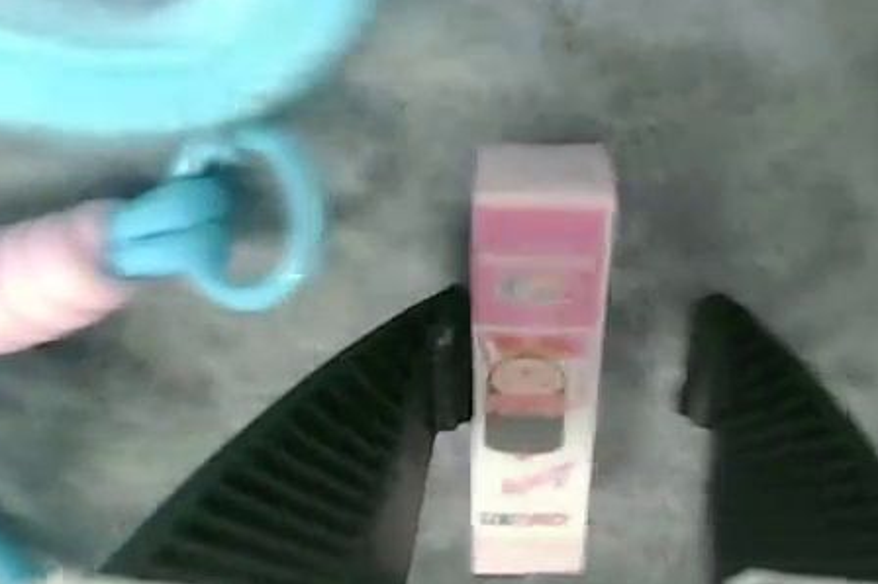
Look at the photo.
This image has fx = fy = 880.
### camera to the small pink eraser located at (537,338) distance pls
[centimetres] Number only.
11.2

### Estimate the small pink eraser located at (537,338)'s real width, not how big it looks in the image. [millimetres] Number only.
16

